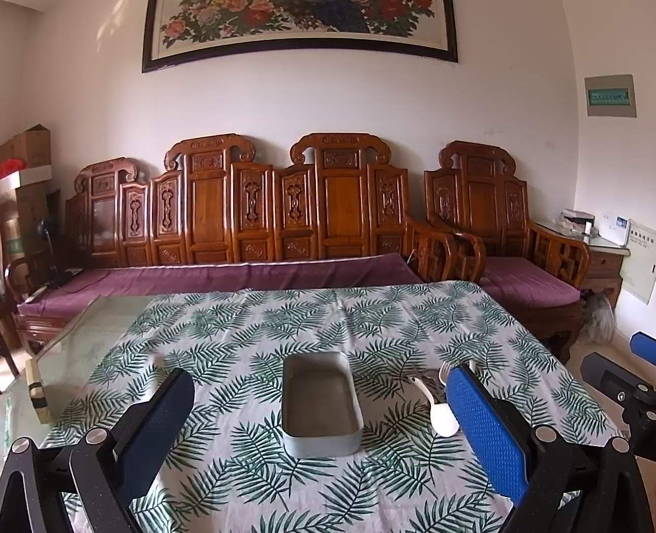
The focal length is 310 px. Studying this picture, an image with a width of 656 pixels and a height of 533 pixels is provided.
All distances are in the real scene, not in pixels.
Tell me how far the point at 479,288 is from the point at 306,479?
33.15 inches

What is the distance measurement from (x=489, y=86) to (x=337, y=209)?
1.221m

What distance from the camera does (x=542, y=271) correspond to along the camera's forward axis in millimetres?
1378

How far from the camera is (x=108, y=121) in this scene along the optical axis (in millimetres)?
1397

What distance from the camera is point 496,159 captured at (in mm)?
1572

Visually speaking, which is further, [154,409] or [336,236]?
[336,236]

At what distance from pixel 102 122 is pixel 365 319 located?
1885 mm

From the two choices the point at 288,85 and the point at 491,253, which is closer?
the point at 288,85

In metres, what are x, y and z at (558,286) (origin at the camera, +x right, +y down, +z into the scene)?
(1.082, 0.080, 1.173)

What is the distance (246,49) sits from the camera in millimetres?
1341

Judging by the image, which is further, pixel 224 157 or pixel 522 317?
pixel 224 157

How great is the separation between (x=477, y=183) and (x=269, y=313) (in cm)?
139.9

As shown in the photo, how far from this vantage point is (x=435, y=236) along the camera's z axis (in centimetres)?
117.9

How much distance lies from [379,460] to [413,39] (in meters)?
1.872

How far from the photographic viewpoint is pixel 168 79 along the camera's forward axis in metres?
1.365

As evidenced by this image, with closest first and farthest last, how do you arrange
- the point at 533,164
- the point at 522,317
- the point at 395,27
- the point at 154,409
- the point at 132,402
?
the point at 154,409
the point at 132,402
the point at 522,317
the point at 395,27
the point at 533,164

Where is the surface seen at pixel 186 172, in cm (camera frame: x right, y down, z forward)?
(-75.8, -51.4, 151.0)

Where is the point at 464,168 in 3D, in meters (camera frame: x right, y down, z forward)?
(0.762, -0.551, 1.576)

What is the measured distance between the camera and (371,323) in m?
0.788

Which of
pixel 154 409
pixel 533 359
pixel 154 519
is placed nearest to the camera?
pixel 154 409

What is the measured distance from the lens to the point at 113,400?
47.4 cm

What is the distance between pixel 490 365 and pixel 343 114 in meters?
1.394

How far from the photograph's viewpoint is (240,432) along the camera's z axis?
44.9 centimetres
